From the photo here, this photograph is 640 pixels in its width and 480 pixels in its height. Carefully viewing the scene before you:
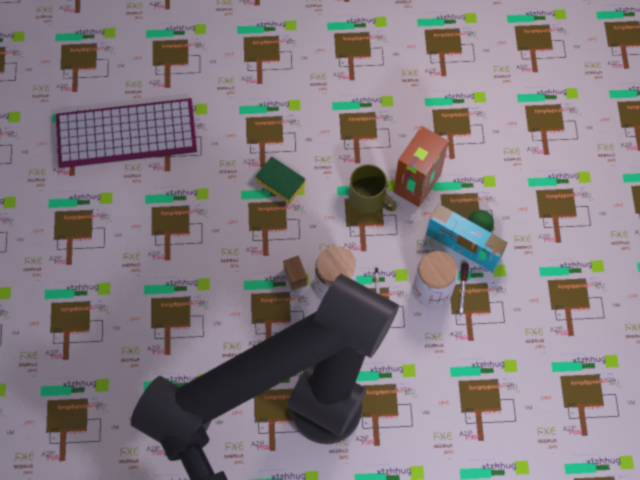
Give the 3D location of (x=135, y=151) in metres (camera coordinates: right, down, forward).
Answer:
(-0.400, -0.192, 2.534)

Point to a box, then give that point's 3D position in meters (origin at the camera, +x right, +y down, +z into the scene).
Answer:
(466,238), at (0.299, -0.003, 2.381)

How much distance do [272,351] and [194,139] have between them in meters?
0.673

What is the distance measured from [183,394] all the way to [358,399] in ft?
1.099

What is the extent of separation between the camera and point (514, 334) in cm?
239.8

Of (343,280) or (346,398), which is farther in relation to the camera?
(346,398)

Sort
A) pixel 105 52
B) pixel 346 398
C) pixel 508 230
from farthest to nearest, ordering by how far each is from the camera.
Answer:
1. pixel 105 52
2. pixel 508 230
3. pixel 346 398

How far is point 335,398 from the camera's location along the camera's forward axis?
217.7cm

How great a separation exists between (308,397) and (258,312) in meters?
0.280

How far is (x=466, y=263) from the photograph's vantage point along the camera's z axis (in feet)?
8.004

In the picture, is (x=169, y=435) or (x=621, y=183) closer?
(x=169, y=435)

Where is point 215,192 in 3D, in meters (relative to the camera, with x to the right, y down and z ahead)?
(-0.225, -0.102, 2.516)

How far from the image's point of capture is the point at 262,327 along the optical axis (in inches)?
94.57

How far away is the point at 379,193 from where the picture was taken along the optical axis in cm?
242.7

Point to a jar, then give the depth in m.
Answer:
[435,279], 2.309 m

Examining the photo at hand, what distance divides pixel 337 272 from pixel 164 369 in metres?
0.408

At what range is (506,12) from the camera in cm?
268.9

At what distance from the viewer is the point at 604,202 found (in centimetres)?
251.0

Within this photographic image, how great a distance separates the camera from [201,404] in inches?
82.26
